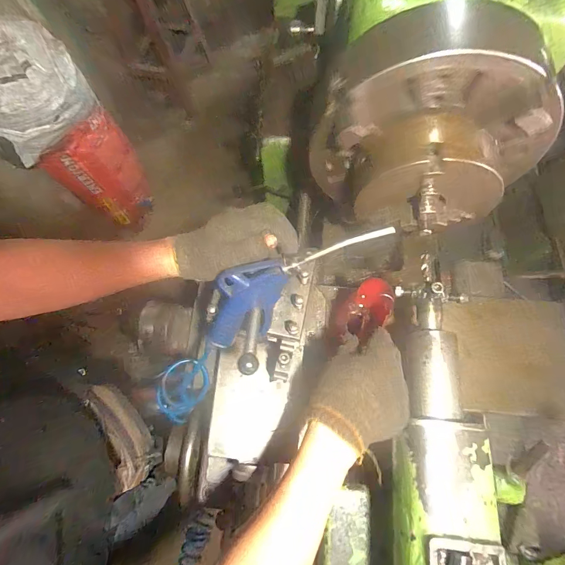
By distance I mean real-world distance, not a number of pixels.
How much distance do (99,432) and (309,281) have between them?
0.50 meters

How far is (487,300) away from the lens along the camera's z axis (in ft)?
2.18

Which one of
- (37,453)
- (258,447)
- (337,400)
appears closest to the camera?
(337,400)

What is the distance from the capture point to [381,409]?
1.259 feet

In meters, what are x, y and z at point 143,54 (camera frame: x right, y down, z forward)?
(-0.694, -1.143, 1.689)

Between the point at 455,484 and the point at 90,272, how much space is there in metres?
0.50

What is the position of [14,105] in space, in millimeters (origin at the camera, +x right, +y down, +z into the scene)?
(-828, -546, 1042)

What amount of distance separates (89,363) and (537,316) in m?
0.88

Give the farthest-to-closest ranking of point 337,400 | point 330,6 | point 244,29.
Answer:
1. point 244,29
2. point 330,6
3. point 337,400

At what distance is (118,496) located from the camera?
21.96 inches

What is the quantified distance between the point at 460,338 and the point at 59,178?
1561 mm

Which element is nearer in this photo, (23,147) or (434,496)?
(434,496)

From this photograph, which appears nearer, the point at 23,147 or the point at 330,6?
the point at 330,6

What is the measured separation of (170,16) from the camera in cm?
164.1

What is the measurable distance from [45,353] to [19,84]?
93.0 centimetres

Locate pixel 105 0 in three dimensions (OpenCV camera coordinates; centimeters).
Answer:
(-76.5, -122.1, 146.1)

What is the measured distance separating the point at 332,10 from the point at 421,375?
802 millimetres

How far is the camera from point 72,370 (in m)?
0.65

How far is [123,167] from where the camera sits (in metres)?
1.53

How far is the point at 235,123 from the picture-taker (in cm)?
194.4

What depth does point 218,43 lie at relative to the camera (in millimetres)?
1974

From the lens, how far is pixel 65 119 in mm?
1150
